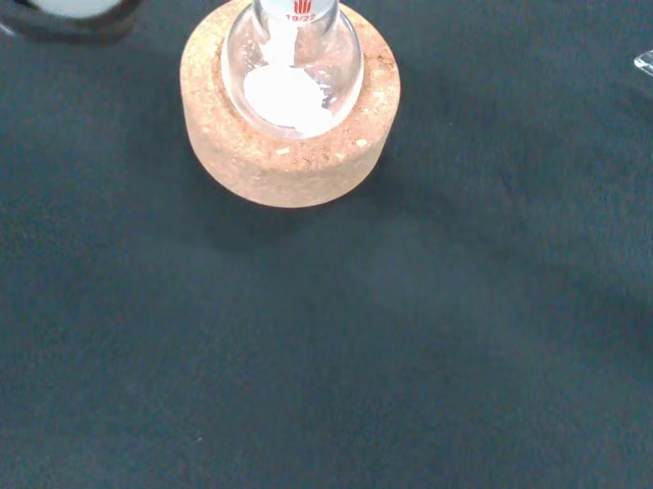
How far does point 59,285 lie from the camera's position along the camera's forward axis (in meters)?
0.212

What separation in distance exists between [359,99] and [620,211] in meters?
0.118

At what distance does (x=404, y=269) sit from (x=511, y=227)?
4.8 cm

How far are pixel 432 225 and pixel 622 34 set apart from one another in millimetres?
144

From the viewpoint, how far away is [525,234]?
0.803 ft

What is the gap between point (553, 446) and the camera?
0.699ft

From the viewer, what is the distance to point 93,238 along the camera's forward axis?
0.721ft

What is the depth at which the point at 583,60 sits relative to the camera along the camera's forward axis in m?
0.284

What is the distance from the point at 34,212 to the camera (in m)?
0.221

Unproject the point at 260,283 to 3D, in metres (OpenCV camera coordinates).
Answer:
(-0.025, 0.014, 0.222)

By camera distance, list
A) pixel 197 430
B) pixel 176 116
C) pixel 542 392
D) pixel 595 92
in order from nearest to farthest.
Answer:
pixel 197 430
pixel 542 392
pixel 176 116
pixel 595 92

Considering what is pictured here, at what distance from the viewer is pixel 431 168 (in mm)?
251

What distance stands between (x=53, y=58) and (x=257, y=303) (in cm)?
12.8

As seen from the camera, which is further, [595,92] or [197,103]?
[595,92]

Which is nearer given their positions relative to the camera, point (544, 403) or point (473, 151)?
point (544, 403)

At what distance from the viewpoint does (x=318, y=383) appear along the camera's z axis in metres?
0.211

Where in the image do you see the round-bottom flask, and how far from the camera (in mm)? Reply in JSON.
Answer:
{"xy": [293, 76], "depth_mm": 208}

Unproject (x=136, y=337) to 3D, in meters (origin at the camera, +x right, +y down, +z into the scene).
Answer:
(-0.064, 0.031, 0.208)
